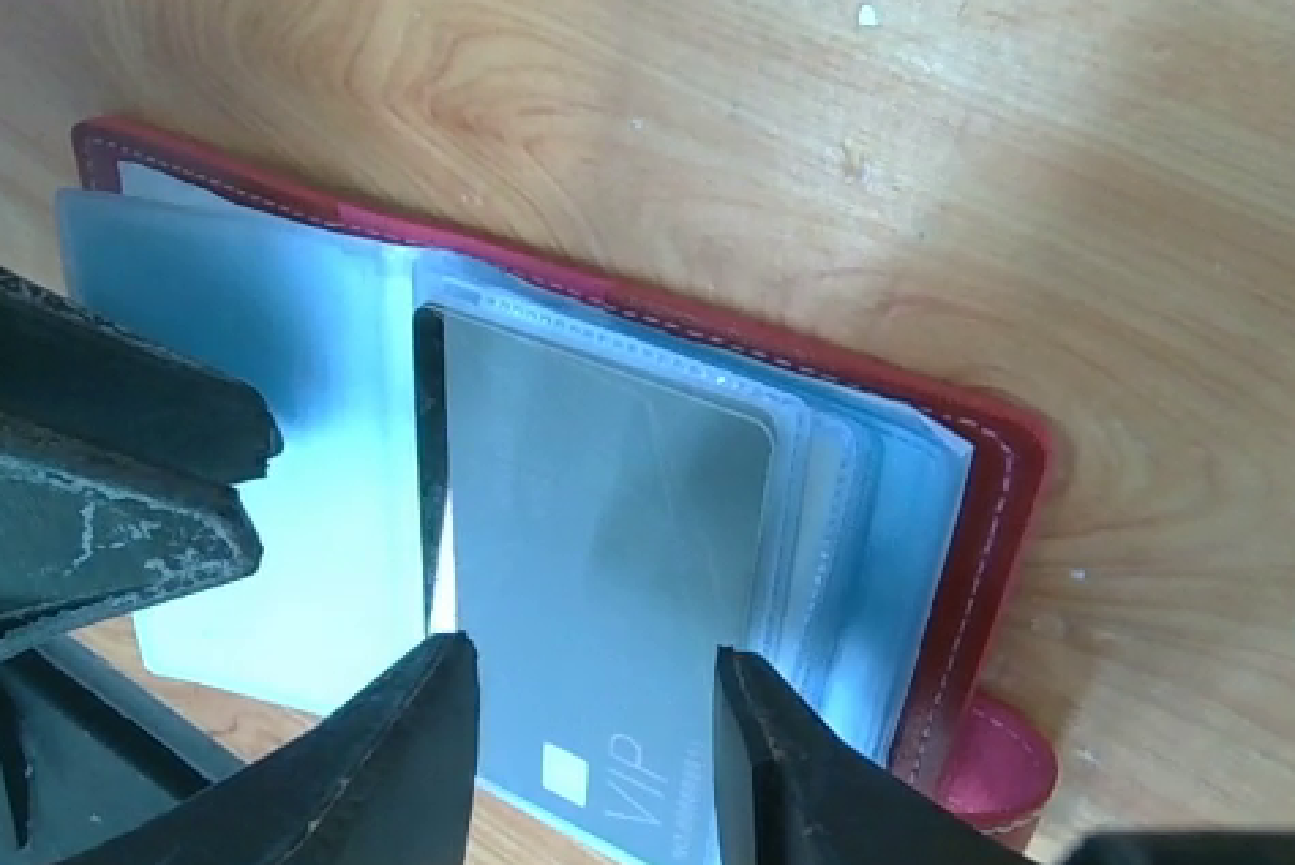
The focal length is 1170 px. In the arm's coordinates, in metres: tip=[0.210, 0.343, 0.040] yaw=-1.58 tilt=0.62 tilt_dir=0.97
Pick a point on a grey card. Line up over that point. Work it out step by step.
Grey card: pixel (612, 462)
Going straight down, the gripper lands at: (649, 605)
Error right in the image ≈ -0.005 m
Error up in the image ≈ 0.021 m
Image right, in the arm's axes = (cos(yaw), sin(yaw)) = (cos(-1.58), sin(-1.58)) = (-0.009, -1.000)
Image up, in the arm's axes = (-sin(yaw), cos(yaw)) = (1.000, -0.009)
Move = error right × image right + error up × image up = -0.005 × (-0.009, -1.000) + 0.021 × (1.000, -0.009) = (0.021, 0.005) m
Target = tip + move = (0.210, 0.343) + (0.021, 0.005) = (0.231, 0.348) m
Length of the move = √(0.021² + 0.005²) = 0.022 m
Lined up already (within 0.02 m)? 0.022 ≥ 0.02, so no
